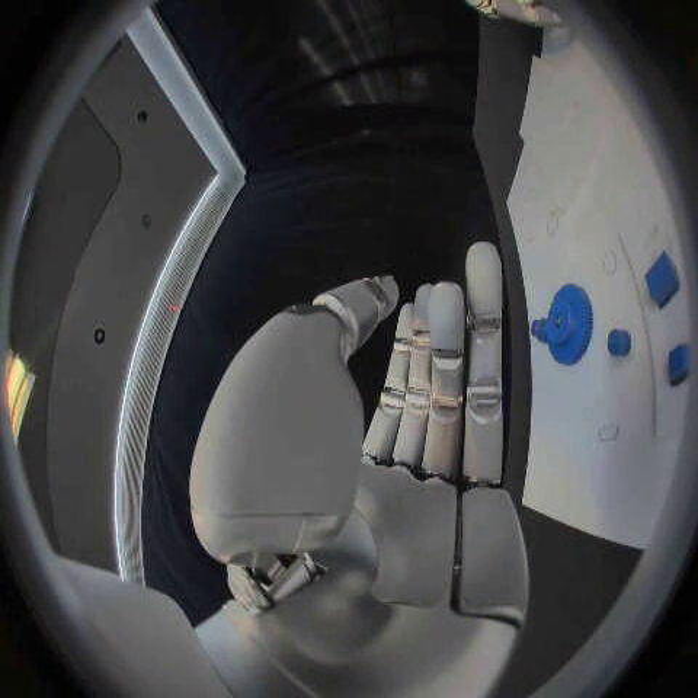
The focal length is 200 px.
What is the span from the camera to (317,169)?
94.8 cm

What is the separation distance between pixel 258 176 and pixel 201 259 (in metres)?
0.624

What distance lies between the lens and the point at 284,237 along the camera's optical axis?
2.869 feet

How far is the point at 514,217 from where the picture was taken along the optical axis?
264 mm

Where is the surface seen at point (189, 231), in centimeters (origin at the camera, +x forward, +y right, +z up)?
(98.8, -110.0, 64.4)

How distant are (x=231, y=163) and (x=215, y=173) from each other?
13.9 centimetres

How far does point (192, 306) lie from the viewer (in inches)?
39.72

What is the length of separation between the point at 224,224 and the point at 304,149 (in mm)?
681

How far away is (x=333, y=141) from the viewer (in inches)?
37.85

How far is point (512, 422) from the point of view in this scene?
24.7 cm

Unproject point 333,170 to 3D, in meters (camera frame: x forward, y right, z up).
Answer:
(0.905, -0.100, 0.776)

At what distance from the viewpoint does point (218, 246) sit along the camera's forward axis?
1.055 meters

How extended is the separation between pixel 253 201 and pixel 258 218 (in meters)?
0.195

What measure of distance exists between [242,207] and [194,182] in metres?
0.427

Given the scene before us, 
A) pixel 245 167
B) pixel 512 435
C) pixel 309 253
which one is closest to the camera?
pixel 512 435

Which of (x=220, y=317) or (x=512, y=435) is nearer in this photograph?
(x=512, y=435)

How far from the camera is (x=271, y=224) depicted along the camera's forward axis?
935 mm

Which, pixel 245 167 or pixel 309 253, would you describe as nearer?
pixel 309 253

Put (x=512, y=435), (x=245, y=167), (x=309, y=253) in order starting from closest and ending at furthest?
(x=512, y=435)
(x=309, y=253)
(x=245, y=167)

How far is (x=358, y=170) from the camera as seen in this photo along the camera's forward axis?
0.852 meters

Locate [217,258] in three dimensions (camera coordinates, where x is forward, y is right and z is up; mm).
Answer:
(1027, -844, 464)

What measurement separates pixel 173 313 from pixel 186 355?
32.2 centimetres
